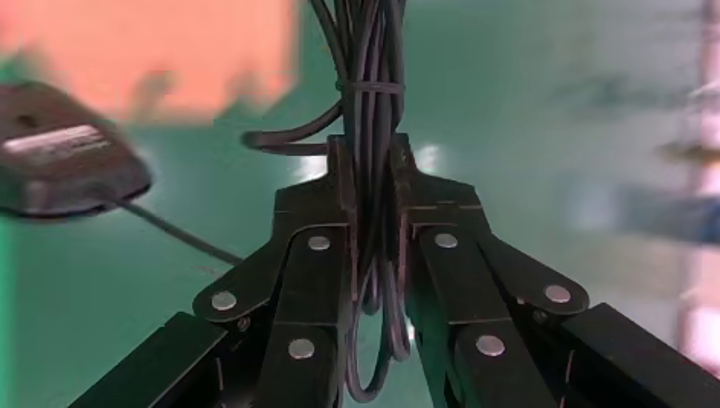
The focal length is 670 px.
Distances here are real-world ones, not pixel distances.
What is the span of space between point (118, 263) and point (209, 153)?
106 millimetres

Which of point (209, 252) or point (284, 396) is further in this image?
point (209, 252)

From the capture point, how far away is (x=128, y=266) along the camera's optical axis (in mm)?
447

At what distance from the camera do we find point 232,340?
98 millimetres

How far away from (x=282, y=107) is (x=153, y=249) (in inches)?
6.54

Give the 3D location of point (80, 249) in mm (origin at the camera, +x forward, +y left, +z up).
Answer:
(413, 176, -29)

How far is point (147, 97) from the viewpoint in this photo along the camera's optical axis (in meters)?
0.437

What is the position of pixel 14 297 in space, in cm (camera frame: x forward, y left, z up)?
(38.0, 20.1, -5.4)

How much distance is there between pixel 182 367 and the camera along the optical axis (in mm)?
89

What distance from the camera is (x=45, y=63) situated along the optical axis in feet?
1.226

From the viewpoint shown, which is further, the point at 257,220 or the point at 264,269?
the point at 257,220

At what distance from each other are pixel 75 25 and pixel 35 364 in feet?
0.675

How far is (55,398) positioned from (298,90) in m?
0.301

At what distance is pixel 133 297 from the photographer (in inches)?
17.81

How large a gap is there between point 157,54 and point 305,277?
0.375 m

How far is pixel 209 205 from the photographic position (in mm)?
501

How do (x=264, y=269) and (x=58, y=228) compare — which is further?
(x=58, y=228)

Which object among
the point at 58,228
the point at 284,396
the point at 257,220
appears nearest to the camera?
the point at 284,396

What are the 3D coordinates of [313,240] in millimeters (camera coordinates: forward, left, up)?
(116, 8, -6)

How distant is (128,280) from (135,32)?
6.53 inches

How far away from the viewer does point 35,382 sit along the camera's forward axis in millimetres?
399

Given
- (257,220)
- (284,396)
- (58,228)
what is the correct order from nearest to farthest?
(284,396) < (58,228) < (257,220)

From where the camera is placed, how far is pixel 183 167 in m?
0.473
